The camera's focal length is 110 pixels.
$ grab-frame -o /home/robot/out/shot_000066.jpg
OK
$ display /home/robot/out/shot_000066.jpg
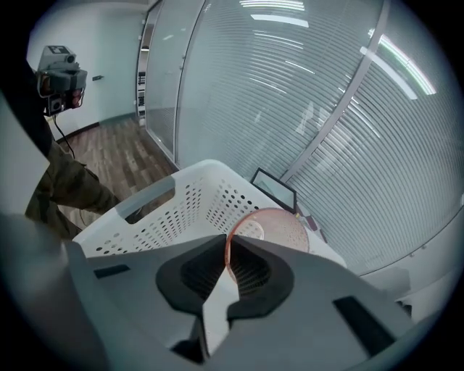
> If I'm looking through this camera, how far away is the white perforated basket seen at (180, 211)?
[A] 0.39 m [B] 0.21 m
[B]
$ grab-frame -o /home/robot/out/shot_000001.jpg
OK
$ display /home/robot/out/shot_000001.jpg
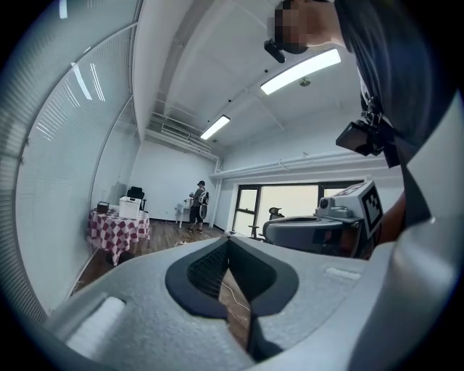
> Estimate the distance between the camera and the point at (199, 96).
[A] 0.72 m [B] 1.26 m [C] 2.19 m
[C]
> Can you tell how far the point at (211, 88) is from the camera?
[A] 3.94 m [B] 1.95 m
[B]
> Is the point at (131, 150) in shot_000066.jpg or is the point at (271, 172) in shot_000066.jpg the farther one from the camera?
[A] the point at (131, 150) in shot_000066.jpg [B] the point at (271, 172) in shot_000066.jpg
[A]
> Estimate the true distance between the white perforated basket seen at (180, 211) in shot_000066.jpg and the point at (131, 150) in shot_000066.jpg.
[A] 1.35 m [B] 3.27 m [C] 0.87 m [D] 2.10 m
[D]
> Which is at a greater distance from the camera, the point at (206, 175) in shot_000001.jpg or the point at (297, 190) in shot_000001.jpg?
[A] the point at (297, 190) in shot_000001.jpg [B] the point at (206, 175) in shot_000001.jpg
[B]
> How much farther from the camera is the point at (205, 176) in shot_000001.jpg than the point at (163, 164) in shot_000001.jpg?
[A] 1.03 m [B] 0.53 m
[A]
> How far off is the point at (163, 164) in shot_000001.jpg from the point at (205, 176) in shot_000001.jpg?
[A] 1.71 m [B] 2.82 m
[A]
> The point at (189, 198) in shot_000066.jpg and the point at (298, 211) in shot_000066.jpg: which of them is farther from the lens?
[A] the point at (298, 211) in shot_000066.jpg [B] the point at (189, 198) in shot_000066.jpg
[A]
